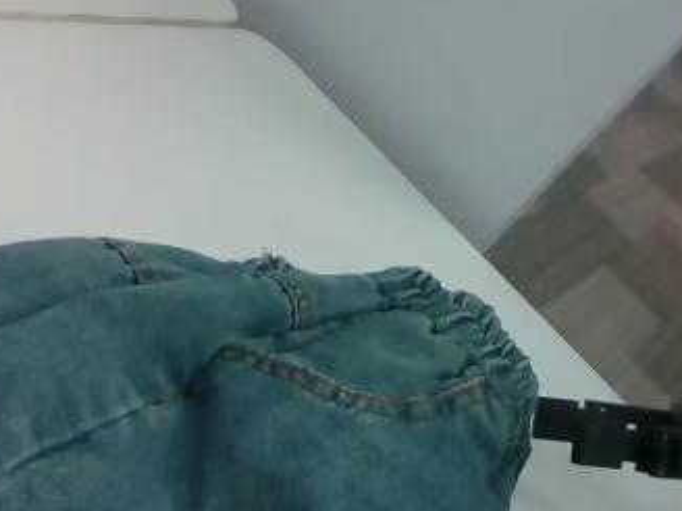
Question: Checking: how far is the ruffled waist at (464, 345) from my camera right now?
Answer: Approx. 19.3 inches

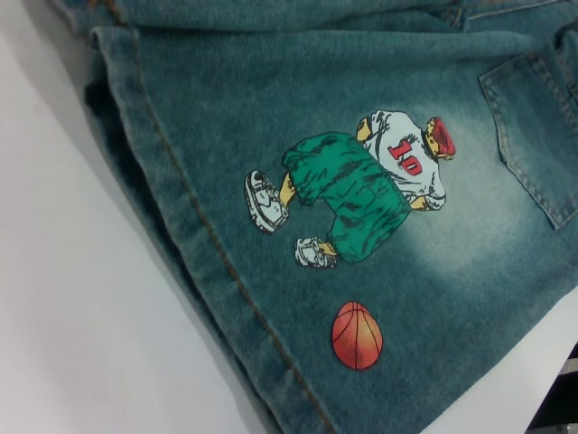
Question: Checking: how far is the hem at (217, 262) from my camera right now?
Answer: Approx. 7.5 inches

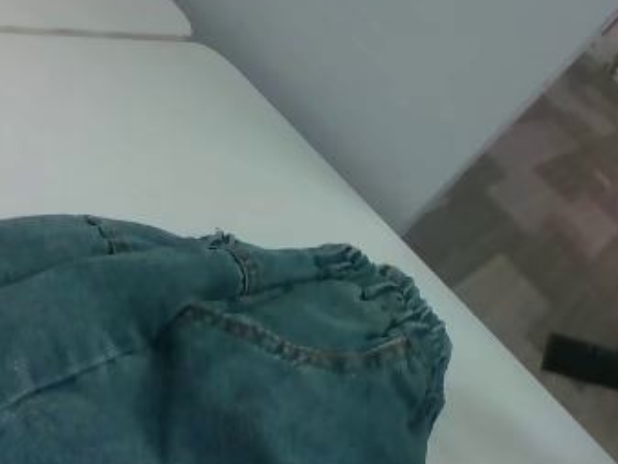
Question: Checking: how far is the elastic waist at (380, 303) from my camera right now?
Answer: Approx. 20.3 inches

